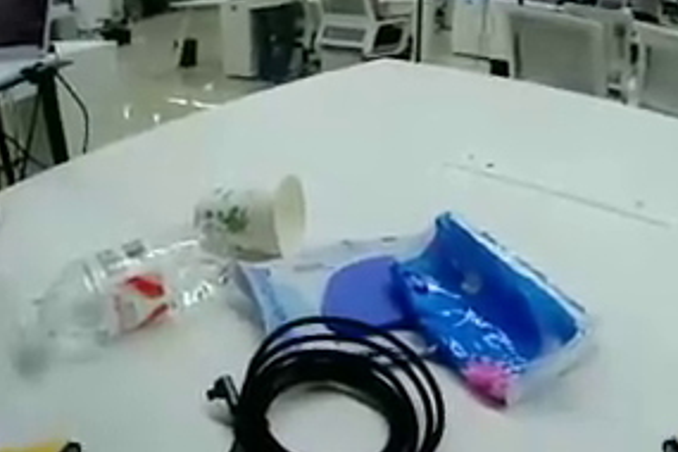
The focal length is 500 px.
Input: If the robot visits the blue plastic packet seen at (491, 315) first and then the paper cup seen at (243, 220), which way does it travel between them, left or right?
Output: left
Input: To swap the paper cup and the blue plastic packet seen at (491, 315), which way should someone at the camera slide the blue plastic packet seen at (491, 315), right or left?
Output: left
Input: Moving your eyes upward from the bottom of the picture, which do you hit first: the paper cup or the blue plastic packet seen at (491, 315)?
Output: the blue plastic packet
